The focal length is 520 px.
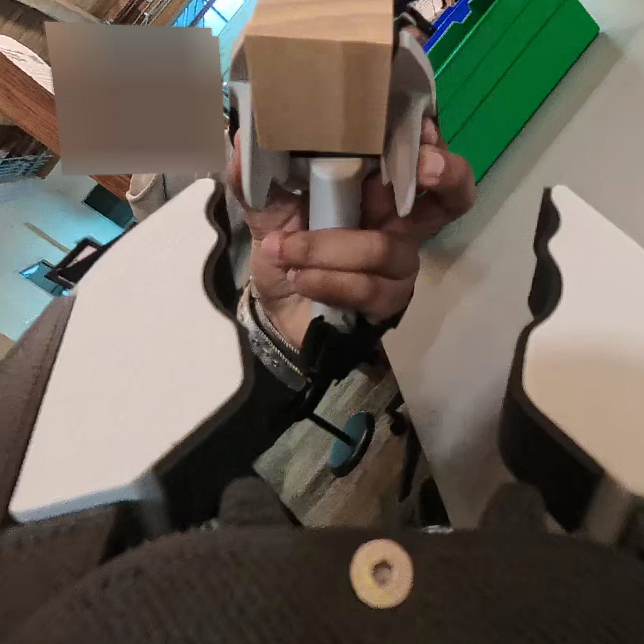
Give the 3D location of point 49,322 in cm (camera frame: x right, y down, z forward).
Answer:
(-4.2, -0.2, 9.0)

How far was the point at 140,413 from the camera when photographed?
7.7 centimetres

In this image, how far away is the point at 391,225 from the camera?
244 millimetres

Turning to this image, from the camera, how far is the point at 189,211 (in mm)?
112

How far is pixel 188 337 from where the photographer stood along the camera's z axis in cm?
8.6

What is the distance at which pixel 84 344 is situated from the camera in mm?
87

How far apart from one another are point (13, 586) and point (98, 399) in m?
0.022

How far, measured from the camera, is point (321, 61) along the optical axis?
5.90 inches

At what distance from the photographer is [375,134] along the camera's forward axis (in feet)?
0.553

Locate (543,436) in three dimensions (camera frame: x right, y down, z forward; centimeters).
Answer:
(3.0, 1.4, 7.1)

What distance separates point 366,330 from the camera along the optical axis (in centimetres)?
25.5

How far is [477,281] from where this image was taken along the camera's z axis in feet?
1.235

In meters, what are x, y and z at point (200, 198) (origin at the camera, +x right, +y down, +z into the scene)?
(-0.026, -0.029, 0.115)
